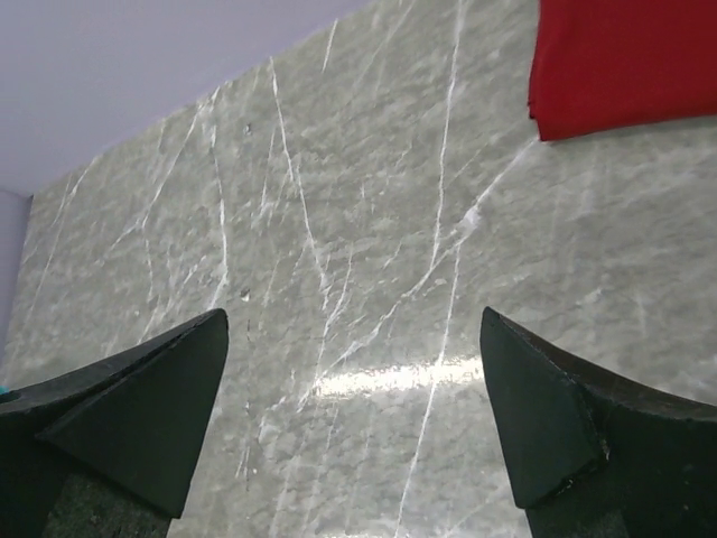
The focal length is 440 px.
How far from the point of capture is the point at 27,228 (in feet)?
2.394

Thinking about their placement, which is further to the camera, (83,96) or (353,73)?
(83,96)

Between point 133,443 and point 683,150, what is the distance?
333mm

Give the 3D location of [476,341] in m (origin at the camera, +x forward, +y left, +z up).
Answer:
(0.314, -0.078, -0.053)

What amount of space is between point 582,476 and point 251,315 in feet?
1.248

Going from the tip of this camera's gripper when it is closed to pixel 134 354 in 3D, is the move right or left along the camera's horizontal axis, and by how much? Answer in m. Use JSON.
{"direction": "left", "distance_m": 0.049}

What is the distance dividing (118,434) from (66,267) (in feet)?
2.196

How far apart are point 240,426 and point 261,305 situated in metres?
0.112

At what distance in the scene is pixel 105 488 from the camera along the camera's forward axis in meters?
0.081

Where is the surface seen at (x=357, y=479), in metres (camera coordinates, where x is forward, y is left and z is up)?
(0.332, 0.007, -0.161)

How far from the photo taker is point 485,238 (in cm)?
33.0

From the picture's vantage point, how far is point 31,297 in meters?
0.662

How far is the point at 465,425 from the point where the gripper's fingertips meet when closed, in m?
0.194

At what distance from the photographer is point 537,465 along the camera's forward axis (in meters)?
0.099

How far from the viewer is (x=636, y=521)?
6.6 cm

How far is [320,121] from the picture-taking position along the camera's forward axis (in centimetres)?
44.7

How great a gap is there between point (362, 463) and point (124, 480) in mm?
272

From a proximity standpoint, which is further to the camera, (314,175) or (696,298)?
(314,175)

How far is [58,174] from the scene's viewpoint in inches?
28.25

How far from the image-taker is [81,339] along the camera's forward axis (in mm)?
566

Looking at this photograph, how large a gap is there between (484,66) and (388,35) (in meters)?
0.117

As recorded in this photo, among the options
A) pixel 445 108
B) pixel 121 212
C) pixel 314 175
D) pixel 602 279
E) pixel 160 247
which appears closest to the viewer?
pixel 602 279

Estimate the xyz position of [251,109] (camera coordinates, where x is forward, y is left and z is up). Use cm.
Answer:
(50.8, 13.4, 18.2)

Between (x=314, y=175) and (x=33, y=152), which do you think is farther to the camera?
(x=33, y=152)

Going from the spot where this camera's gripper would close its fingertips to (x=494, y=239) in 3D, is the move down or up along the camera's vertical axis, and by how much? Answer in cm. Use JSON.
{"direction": "up", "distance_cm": 3.9}

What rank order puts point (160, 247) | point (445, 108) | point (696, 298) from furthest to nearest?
1. point (160, 247)
2. point (445, 108)
3. point (696, 298)

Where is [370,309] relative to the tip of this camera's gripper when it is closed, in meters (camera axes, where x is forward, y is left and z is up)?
(0.215, -0.008, -0.017)
